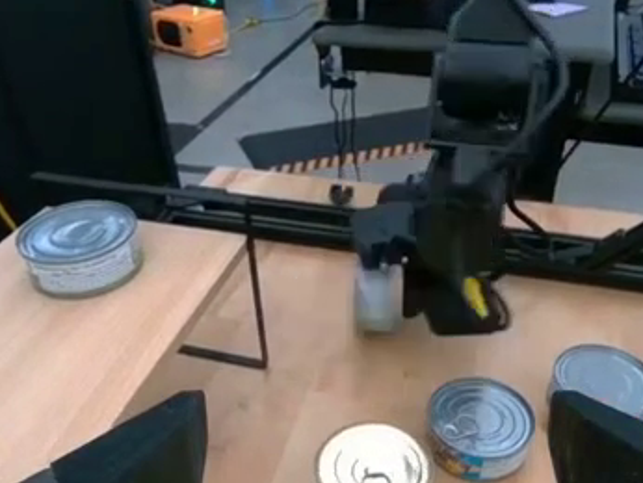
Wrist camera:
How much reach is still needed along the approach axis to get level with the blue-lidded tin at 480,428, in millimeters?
Around 327 millimeters
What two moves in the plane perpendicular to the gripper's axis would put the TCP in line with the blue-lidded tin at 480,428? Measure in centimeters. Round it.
Right 12 centimeters, down 19 centimeters
